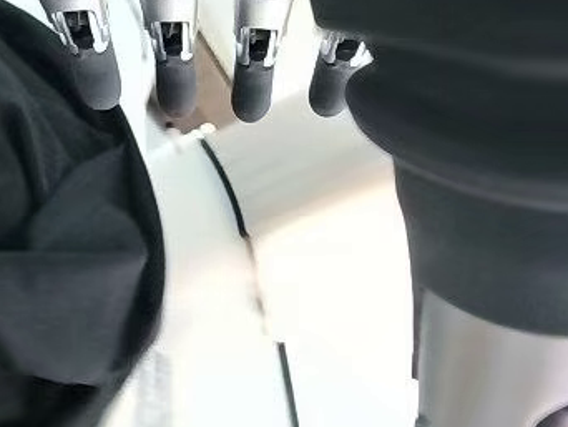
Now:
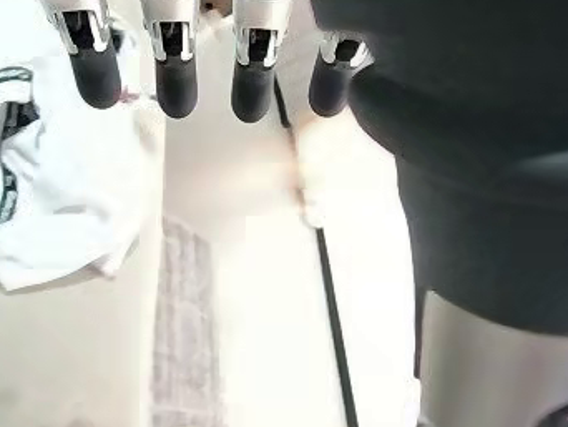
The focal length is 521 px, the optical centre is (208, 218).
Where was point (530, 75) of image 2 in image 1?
on the gripper
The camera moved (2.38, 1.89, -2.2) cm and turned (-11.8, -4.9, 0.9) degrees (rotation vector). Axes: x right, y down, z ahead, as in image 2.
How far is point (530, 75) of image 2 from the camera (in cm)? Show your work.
Same point in image 1: it moves with the camera, so can't triangulate
Depth by eye ≈ 4.8 cm
